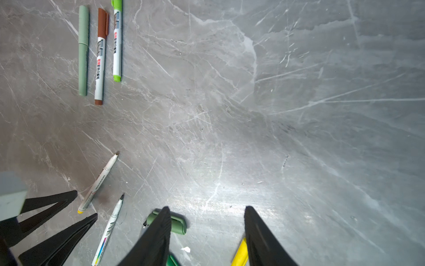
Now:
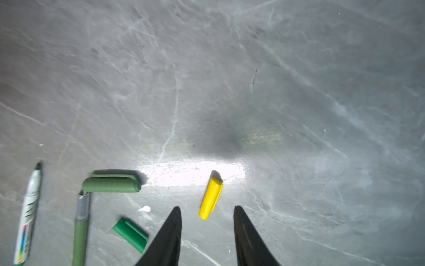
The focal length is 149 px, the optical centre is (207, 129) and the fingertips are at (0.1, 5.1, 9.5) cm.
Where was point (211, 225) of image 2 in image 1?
out of view
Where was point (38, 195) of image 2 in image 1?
[117, 217]
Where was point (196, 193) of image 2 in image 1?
[229, 248]
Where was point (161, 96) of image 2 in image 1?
[210, 164]
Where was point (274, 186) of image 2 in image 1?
[303, 262]
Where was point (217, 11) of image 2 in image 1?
[256, 111]
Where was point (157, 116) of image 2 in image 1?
[205, 177]
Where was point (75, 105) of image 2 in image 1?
[152, 160]
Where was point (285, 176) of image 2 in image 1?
[314, 255]
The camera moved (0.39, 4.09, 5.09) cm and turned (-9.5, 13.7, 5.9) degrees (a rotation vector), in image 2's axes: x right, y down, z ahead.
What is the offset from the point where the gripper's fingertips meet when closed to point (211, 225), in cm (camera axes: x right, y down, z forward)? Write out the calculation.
Same point in image 1: out of view, so can't triangulate
Depth ≈ 16.6 cm
Right of the camera ≈ 0.4 cm
Down from the camera ≈ 10.0 cm
Offset = (right, down, depth) − fingertips = (0.4, 10.0, 16.6) − (0.1, 5.1, 9.5) = (0.3, 4.9, 7.1) cm
Between the fingers? no
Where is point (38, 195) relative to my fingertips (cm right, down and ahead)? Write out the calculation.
Same point in image 1: (117, 217)
Lens distortion: small
Corrected for the turn = (117, 217) rotated by (9.5, -13.7, -5.9) degrees = (81, 210)
Parallax in x = 81 − 38 = 43 px
Pixels from centre = 81 − 207 = -126 px
Depth = (focal length × move right − pixels from centre × move ahead) / parallax = (149 × 0.39 − (-126) × 5.09) / 43 = (58.11 − (-641.34)) / 43 = 699.45 / 43 = 16.3 cm
Right of the camera ≈ -18.6 cm
Down from the camera ≈ 6.8 cm
Offset = (right, down, depth) − fingertips = (-18.6, 6.8, 16.3) − (0.1, 5.1, 9.5) = (-18.7, 1.7, 6.8) cm
Between the fingers? no
